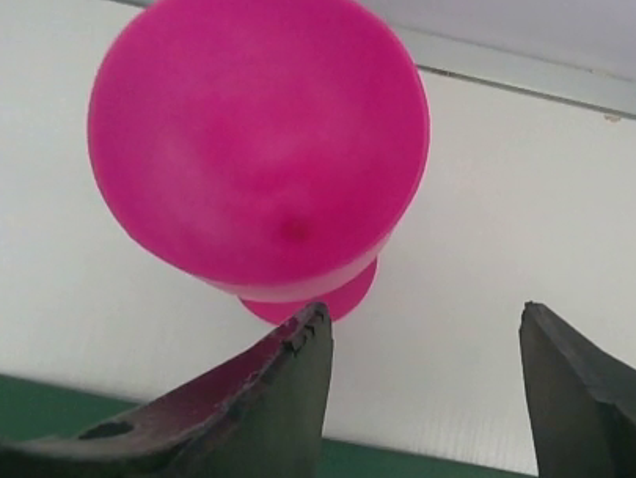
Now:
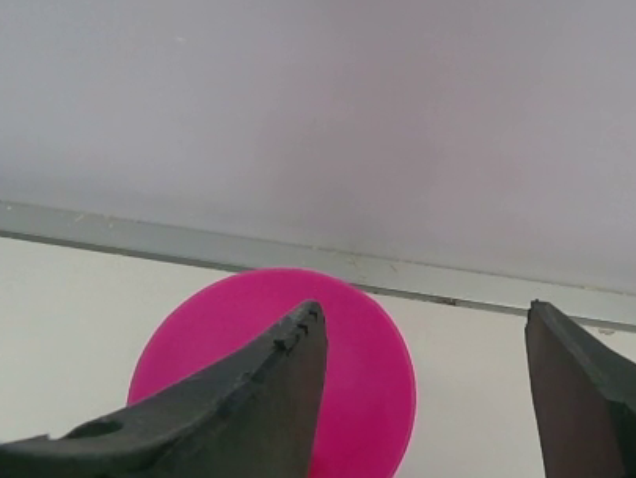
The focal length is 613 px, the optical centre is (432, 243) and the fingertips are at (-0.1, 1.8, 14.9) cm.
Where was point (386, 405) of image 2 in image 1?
[387, 158]
